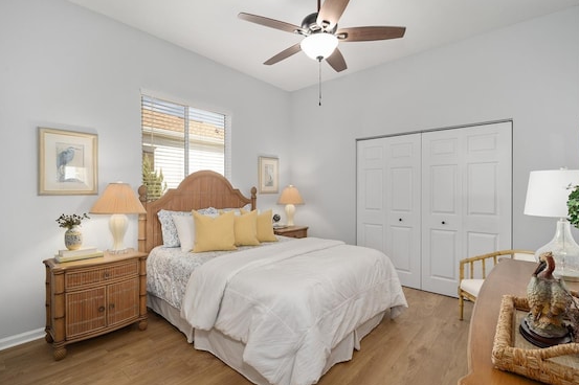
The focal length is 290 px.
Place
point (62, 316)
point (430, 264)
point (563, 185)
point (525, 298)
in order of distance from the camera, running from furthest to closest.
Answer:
point (430, 264)
point (62, 316)
point (563, 185)
point (525, 298)

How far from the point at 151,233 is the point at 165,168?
82cm

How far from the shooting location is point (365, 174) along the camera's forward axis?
419cm

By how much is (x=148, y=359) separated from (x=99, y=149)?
202 centimetres

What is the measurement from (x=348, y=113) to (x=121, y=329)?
384 centimetres

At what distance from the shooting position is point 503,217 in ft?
10.1

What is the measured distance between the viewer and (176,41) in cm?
346

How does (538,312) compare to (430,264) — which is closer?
(538,312)

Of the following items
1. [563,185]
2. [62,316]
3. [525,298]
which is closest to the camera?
[525,298]

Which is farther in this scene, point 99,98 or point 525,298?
point 99,98

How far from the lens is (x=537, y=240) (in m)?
2.88

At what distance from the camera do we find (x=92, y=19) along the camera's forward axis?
2.90 metres

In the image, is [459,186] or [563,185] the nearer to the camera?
[563,185]

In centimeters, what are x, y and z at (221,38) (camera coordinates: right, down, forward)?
(-77, -177, 336)

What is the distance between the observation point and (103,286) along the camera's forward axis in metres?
2.43

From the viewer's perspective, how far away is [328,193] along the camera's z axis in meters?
4.63

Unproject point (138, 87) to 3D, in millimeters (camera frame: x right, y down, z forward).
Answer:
(-1643, -1151, 3227)

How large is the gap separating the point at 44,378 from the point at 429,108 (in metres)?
4.45

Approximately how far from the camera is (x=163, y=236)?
3.17 m

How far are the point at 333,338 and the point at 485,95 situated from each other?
309 cm

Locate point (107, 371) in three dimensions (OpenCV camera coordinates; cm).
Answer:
(-129, 128, 208)

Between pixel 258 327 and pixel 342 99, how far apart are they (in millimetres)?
3609

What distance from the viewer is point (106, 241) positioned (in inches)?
117
